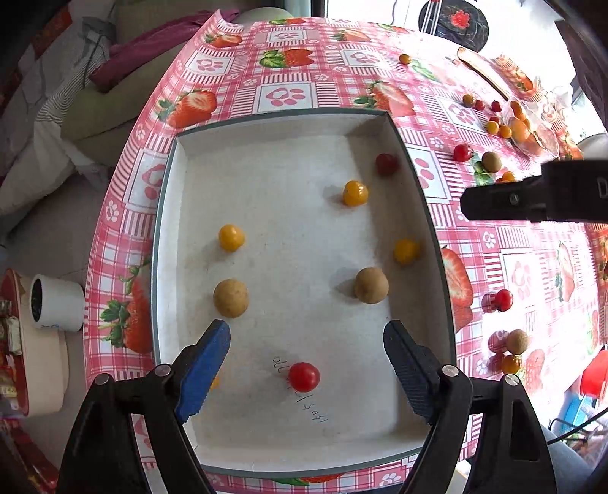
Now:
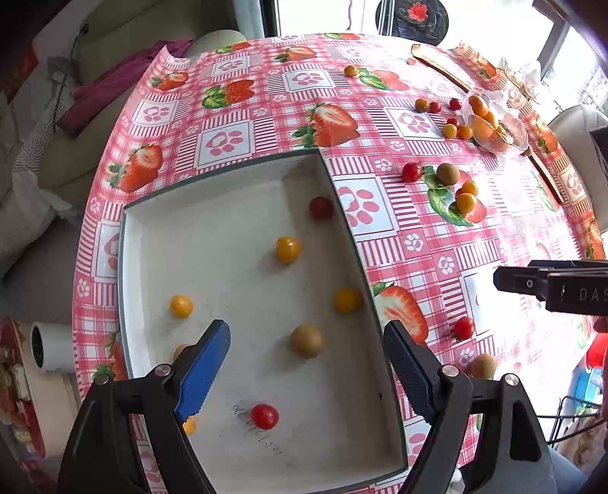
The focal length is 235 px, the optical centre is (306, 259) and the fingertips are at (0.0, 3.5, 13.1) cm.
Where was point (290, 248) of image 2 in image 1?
[359, 192]
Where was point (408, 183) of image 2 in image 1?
[458, 162]
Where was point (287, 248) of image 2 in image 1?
[356, 191]
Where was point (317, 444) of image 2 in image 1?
[362, 407]
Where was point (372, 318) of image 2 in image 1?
[436, 270]
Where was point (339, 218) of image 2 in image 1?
[407, 174]
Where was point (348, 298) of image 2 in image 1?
[410, 251]
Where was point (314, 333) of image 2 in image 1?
[380, 278]
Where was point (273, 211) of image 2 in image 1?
[338, 160]
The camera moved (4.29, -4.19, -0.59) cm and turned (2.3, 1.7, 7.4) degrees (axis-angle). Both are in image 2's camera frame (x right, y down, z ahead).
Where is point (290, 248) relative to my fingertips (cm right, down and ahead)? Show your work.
In image 1: (359, 192)
Lens distortion: small
With the camera's turn undone = (359, 192) rotated by (-2.3, -1.7, -7.4) degrees = (343, 197)
Parallax in x = 343 - 290 = 53 px
Pixels from centre = 343 - 306 = 37 px
Depth = (focal length * move right - pixels from centre * move ahead) / parallax = (235 * 4.29 - 37 * (-0.59)) / 53 = (1008.15 - (-21.83)) / 53 = 1029.98 / 53 = 19.4 cm
Right of the camera = (x - centre x) * depth / focal length = (290 - 306) * 19.4 / 235 = -1.3 cm
Down from the camera = (y - centre y) * depth / focal length = (248 - 259) * 19.4 / 235 = -0.9 cm
From the fingertips = (right, down, depth) - fingertips = (-1.3, -0.9, 19.4) - (0.0, 3.5, 13.1) = (-1.3, -4.4, 6.3) cm
Would the fingertips close on that exact spot? no
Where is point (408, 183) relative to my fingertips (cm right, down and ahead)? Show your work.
In image 1: (458, 162)
Lens distortion: too large to triangulate
Depth by eye ~ 22.7 cm
Right of the camera ~ 11.0 cm
Down from the camera ~ -8.2 cm
From the fingertips = (right, down, depth) - fingertips = (11.0, -8.2, 22.7) - (0.0, 3.5, 13.1) = (11.0, -11.7, 9.6) cm
Would the fingertips close on that exact spot? no
